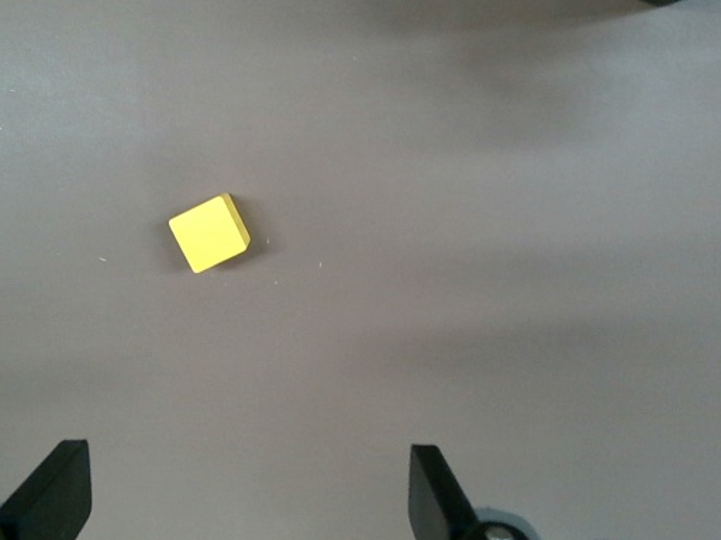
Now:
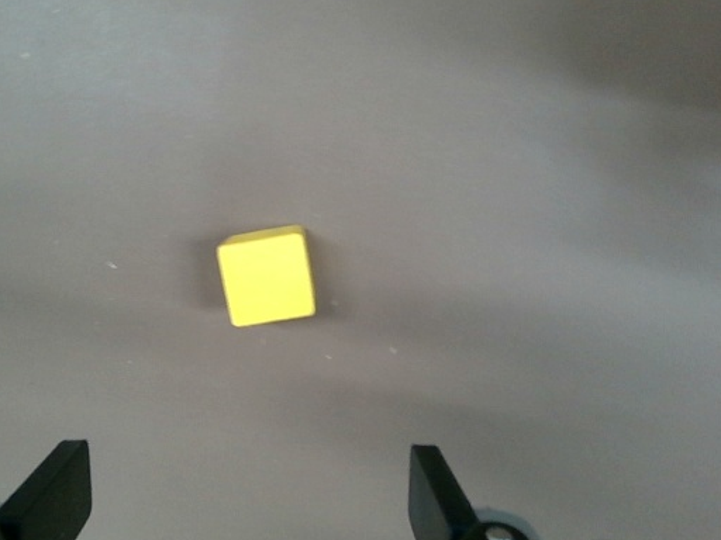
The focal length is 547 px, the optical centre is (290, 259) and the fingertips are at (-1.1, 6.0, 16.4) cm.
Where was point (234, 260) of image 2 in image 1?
[182, 226]
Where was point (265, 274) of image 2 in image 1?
[207, 230]
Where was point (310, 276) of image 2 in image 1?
[237, 223]
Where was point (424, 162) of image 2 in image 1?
[302, 122]
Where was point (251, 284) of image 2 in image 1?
[198, 240]
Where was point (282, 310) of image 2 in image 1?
[226, 252]
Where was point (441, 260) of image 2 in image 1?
[336, 189]
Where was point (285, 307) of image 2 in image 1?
[225, 249]
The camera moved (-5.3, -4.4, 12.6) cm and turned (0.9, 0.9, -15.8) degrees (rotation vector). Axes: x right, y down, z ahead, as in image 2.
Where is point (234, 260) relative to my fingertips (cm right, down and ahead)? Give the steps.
In image 1: (182, 226)
Lens distortion: small
With the camera's turn undone = (182, 226) rotated by (-0.9, -0.9, 15.8) degrees = (185, 205)
Shift in y = 205 − 260 = -55 px
Pixels from centre = 205 − 259 = -54 px
Depth = (focal length × move down − pixels from centre × move ahead) / shift = (547 × (-4.4) − (-54) × 12.6) / (-55) = (-2406.8 − (-680.4)) / (-55) = -1726.4 / (-55) = 31.4 cm
Right of the camera = (x − centre x) × depth / focal length = (234 − 290) × 31.4 / 547 = -3.2 cm
Down from the camera = (y − centre y) × depth / focal length = (260 − 259) × 31.4 / 547 = 0.1 cm
Offset = (right, down, depth) − fingertips = (-3.2, 0.1, 31.4) − (-1.1, 6.0, 16.4) = (-2.1, -5.9, 15.0) cm
Would the fingertips close on that exact spot? no
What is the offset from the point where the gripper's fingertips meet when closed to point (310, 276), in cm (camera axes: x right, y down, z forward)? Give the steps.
In image 1: (237, 223)
Lens distortion: small
With the camera's turn undone = (237, 223) rotated by (-0.9, -0.9, 15.8) degrees = (239, 217)
Shift in x = 239 − 310 = -71 px
Pixels from centre = 239 − 290 = -51 px
Depth = (focal length × move right − pixels from centre × move ahead) / shift = (547 × (-5.3) − (-51) × 12.6) / (-71) = (-2899.1 − (-642.6)) / (-71) = -2256.5 / (-71) = 31.8 cm
Right of the camera = (x − centre x) × depth / focal length = (310 − 290) × 31.8 / 547 = 1.2 cm
Down from the camera = (y − centre y) × depth / focal length = (276 − 259) × 31.8 / 547 = 1.0 cm
Offset = (right, down, depth) − fingertips = (1.2, 1.0, 31.8) − (-1.1, 6.0, 16.4) = (2.3, -5.0, 15.4) cm
Would the fingertips close on that exact spot? no
